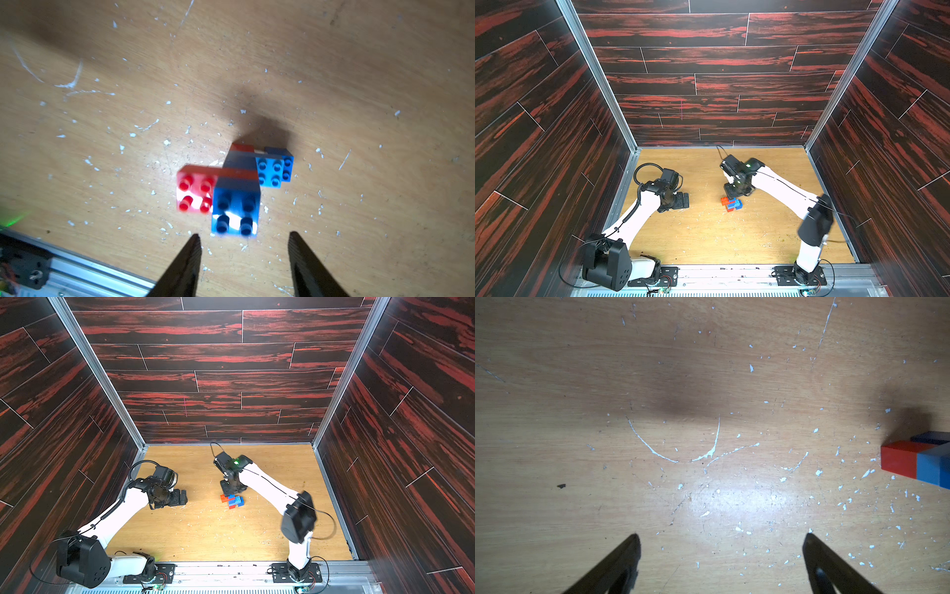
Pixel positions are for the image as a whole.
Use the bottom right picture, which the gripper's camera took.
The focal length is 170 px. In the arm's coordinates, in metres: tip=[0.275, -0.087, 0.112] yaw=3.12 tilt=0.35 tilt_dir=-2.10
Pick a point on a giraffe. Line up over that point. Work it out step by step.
Giraffe: pixel (912, 462)
Going straight down, the gripper lands at: (700, 476)
Error right in the picture ≈ 0.256 m
Error up in the picture ≈ 0.013 m
Picture right, in the arm's axes = (cos(yaw), sin(yaw)) = (cos(3.12), sin(3.12)) = (-1.000, 0.022)
Picture up, in the arm's axes = (-sin(yaw), cos(yaw)) = (-0.022, -1.000)
Move = error right × picture right + error up × picture up = 0.256 × (-1.000, 0.022) + 0.013 × (-0.022, -1.000) = (-0.256, -0.007) m
Target = tip + move = (0.275, -0.087) + (-0.256, -0.007) = (0.019, -0.094) m
Length of the move = √((-0.256)² + (-0.007)²) = 0.256 m
Lined up before moving (within 0.02 m)? 0.256 ≥ 0.02, so no
